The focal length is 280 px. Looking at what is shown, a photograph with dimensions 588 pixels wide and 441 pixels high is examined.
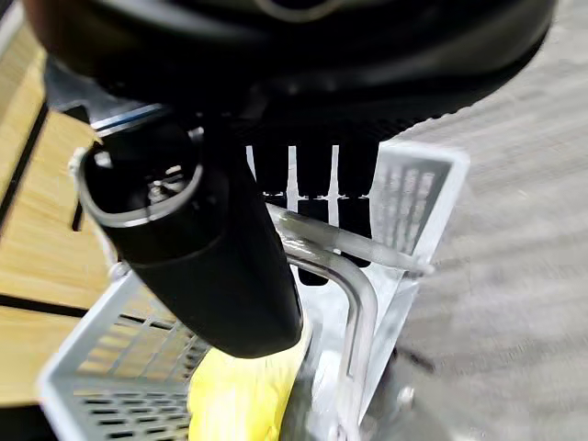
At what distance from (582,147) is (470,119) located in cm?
25.6

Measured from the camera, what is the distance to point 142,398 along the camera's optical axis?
320 mm

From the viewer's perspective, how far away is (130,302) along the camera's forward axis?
31.4 centimetres

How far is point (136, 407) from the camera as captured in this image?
0.301 meters

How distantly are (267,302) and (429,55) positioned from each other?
6.5 centimetres

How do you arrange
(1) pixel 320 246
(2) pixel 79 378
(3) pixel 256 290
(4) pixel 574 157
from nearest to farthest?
(3) pixel 256 290
(1) pixel 320 246
(2) pixel 79 378
(4) pixel 574 157

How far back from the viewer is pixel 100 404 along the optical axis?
0.914 feet

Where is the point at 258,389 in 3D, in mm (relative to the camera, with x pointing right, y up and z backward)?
(-37, -167, -290)

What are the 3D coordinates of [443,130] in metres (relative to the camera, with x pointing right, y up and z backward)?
(0.426, 0.284, -0.789)

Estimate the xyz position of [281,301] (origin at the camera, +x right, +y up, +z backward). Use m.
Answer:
(-0.004, -0.021, -0.081)

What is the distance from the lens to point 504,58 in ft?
0.162

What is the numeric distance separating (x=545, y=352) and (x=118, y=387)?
682 mm

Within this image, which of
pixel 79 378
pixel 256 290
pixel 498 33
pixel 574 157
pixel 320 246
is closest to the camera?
pixel 498 33

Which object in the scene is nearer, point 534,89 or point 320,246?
point 320,246

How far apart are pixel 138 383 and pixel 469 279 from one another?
0.620 m

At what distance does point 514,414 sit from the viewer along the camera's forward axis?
47.0 cm

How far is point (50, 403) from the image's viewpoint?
25.5 cm

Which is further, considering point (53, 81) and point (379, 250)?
point (379, 250)

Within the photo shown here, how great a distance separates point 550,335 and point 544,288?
0.089 m

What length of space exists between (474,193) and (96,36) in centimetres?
78.9

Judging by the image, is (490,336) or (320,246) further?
(490,336)

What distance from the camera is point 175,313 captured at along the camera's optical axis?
73 millimetres

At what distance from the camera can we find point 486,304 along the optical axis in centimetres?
55.8
